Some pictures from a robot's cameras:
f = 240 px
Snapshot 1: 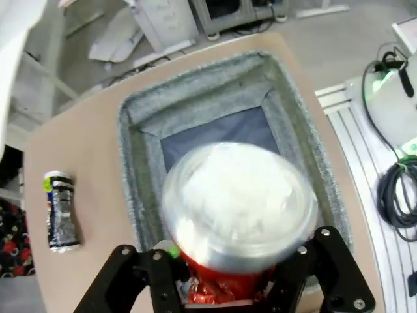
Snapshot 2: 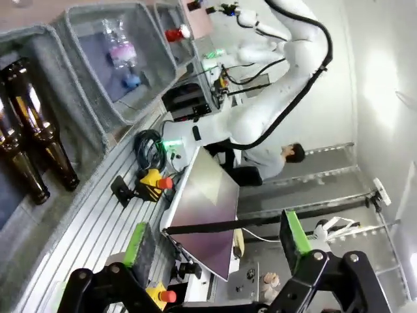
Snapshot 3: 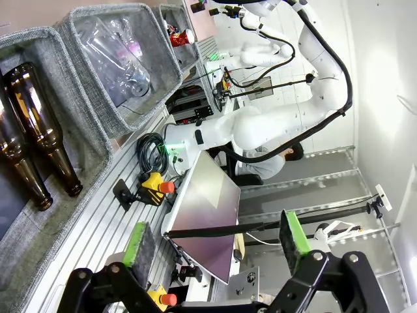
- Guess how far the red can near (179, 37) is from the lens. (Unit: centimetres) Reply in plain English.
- Looks like 64 centimeters.
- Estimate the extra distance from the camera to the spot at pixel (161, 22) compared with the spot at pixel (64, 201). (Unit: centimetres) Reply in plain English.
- 26 centimeters behind.
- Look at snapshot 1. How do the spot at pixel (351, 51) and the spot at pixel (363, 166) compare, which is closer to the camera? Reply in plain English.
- That would be the spot at pixel (363, 166).
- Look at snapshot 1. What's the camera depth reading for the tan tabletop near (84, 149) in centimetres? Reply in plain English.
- 39 centimeters or so.
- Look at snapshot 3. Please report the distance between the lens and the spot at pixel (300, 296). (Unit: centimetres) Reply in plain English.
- Roughly 7 centimeters from the viewpoint.
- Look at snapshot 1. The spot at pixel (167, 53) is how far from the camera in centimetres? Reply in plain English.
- Maybe 143 centimeters.
